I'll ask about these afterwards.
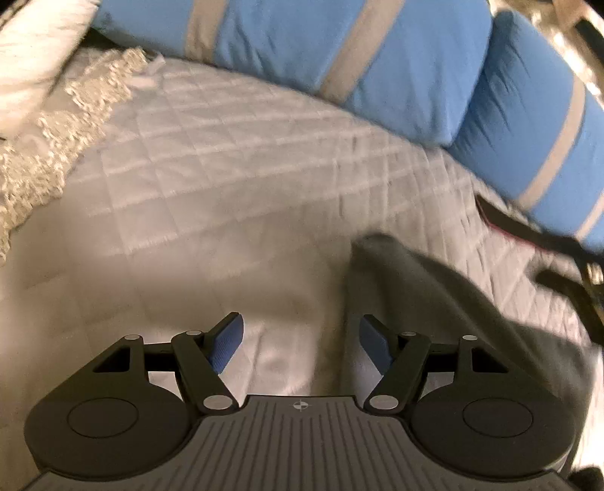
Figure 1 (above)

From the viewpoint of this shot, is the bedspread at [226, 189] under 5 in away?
No.
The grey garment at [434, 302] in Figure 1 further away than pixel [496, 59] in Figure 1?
No.
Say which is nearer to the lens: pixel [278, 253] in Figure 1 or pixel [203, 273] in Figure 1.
Pixel [203, 273] in Figure 1.
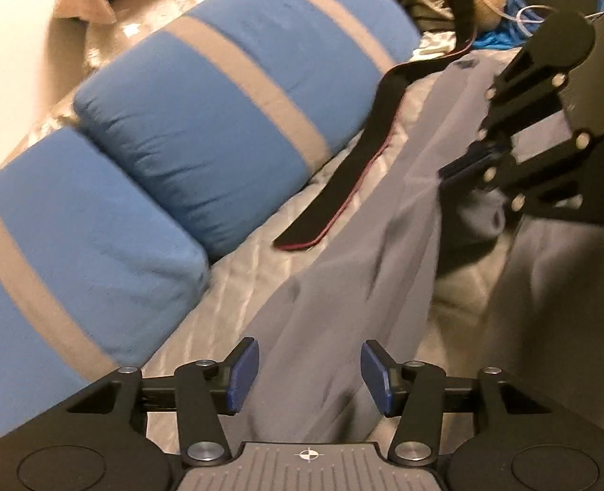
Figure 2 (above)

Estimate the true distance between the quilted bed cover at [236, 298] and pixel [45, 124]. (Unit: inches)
17.3 in.
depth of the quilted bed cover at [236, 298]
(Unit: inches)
14.6 in.
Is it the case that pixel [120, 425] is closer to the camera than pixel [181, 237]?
Yes.
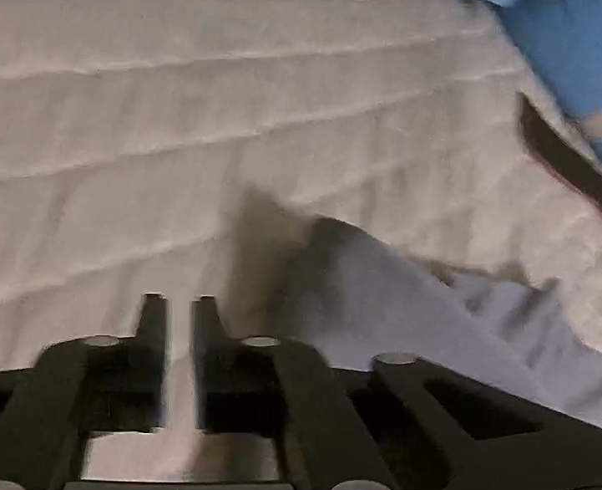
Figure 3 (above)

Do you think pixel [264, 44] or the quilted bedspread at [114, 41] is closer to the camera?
The quilted bedspread at [114, 41].
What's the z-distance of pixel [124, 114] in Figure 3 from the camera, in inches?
10.9 in.
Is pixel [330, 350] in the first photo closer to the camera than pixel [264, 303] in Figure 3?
Yes.
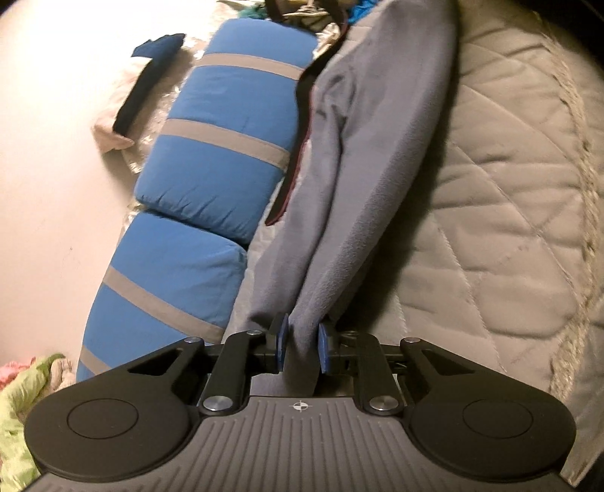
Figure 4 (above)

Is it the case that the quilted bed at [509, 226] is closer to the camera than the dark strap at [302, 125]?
Yes.
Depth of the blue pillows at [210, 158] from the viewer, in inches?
21.9 in.
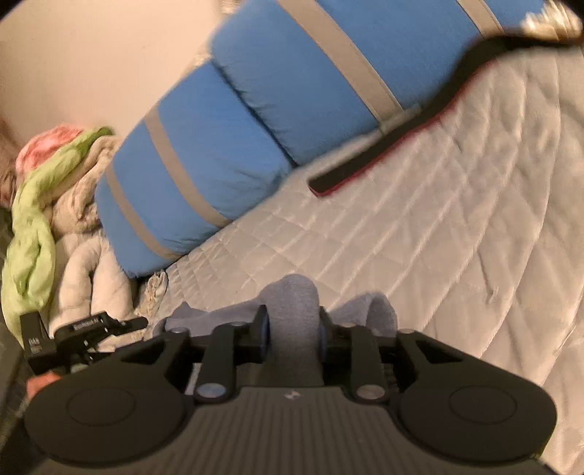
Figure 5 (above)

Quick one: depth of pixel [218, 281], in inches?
17.1 in.
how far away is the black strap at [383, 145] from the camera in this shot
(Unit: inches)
12.5 in.
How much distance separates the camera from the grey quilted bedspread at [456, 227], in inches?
7.1 in.
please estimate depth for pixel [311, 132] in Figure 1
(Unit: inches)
12.5 in.
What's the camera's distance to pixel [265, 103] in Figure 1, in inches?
12.7 in.
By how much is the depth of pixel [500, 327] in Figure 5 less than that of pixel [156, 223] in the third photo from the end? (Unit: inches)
6.3 in.
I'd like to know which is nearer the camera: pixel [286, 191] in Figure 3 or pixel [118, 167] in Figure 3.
Pixel [118, 167] in Figure 3.
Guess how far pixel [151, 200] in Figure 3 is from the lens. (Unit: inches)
10.8 in.
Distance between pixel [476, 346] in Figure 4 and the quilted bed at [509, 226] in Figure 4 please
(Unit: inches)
2.3 in.
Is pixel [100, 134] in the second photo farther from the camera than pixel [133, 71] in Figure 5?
No.
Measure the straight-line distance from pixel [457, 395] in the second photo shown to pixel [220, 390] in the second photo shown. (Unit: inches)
2.7 in.
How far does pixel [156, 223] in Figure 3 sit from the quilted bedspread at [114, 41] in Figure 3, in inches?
3.7 in.
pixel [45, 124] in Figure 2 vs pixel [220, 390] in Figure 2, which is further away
Pixel [45, 124] in Figure 2.
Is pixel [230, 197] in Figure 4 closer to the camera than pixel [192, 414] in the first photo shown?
No.
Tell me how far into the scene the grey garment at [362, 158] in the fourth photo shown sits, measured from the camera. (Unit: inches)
9.6 in.
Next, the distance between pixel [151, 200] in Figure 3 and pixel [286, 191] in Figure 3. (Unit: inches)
3.3 in.
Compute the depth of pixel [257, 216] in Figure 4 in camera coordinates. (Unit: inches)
22.9 in.
